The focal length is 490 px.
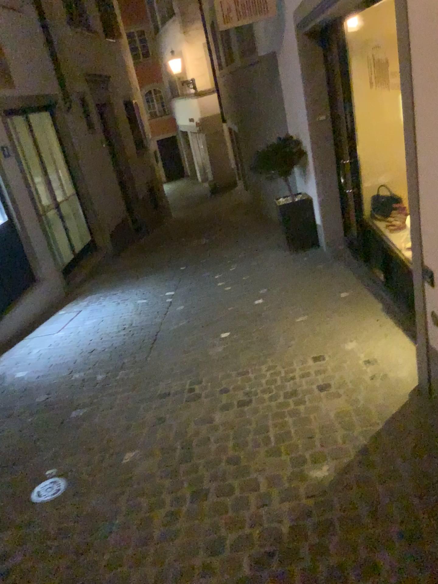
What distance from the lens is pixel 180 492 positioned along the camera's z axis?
7.55 feet

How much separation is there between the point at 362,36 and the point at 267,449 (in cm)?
363

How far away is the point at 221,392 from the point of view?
3.18m

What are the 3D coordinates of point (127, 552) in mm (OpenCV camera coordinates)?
(-376, 1111, 2023)

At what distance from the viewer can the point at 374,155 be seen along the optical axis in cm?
454

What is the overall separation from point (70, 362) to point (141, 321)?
95 centimetres

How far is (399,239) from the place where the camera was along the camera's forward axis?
12.6 feet

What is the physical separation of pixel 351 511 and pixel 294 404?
0.92m

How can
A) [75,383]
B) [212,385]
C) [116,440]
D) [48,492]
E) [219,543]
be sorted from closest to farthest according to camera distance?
[219,543], [48,492], [116,440], [212,385], [75,383]

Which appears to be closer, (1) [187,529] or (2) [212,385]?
(1) [187,529]

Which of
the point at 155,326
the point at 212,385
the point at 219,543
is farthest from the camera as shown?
the point at 155,326

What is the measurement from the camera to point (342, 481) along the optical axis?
2.12 m

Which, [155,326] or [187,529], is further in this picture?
[155,326]

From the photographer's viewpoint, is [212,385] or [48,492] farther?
[212,385]

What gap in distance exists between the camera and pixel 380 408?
2580 mm

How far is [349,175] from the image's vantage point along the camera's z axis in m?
4.81

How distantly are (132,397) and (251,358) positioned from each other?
90cm

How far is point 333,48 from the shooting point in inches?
173

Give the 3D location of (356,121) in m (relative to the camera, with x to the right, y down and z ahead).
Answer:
(1.30, -1.55, 4.56)

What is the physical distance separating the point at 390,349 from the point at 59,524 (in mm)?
2241

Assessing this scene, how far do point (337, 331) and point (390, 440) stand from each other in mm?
1475

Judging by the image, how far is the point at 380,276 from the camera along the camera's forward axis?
4.05m

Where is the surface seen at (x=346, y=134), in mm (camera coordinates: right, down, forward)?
(1232, -1443, 4637)
